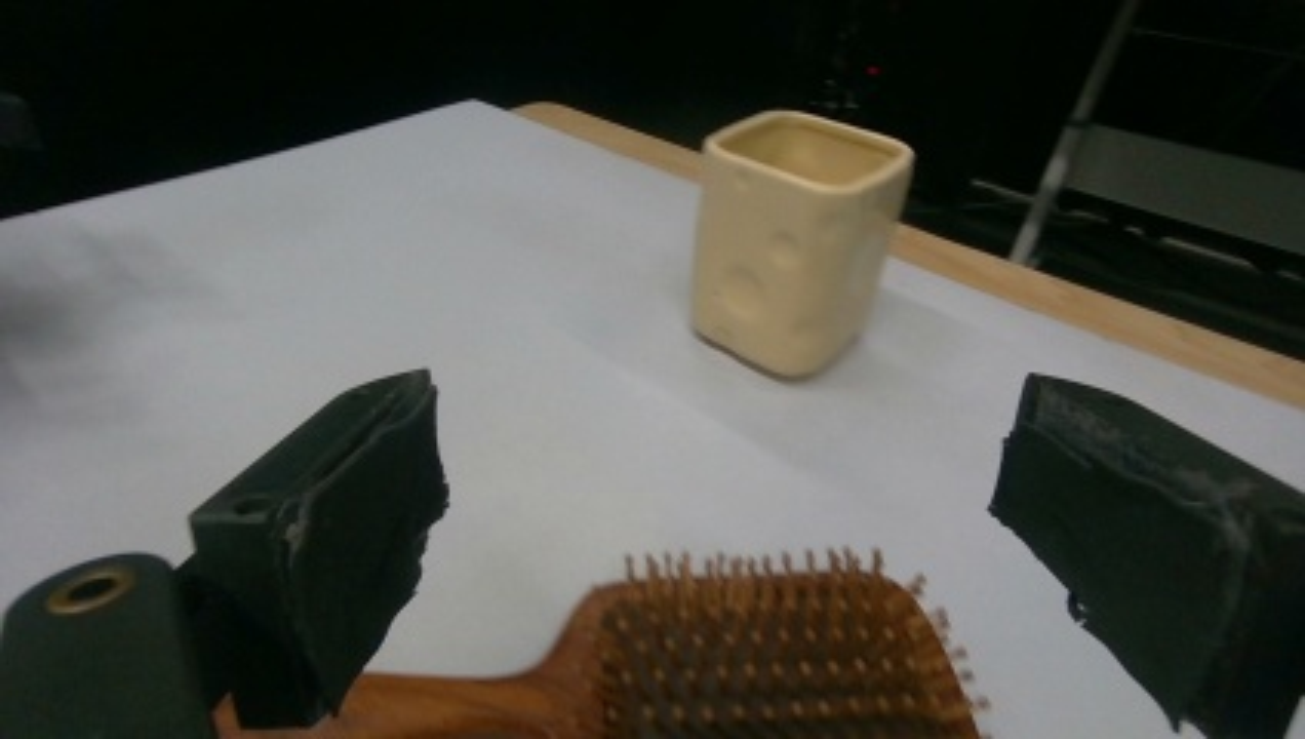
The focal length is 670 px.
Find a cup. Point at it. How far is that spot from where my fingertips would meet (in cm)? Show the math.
Where the fingertips would meet: at (703, 420), depth ≈ 11.2 cm
Cup: at (764, 198), depth ≈ 30.1 cm
Ahead = object depth - fingertip depth = 30.1 - 11.2 = 18.9 cm
Right of the fingertips ≈ 4.3 cm
Down from the fingertips ≈ -8.6 cm
Distance = √(ahead² + right² + down²) = √(18.9² + 4.3² + (-8.6)²) = 21.2 cm
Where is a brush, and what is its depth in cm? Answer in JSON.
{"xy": [727, 648], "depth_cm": 21.3}
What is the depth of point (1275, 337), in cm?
150.9
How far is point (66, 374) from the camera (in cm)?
33.3
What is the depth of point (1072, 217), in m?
1.900
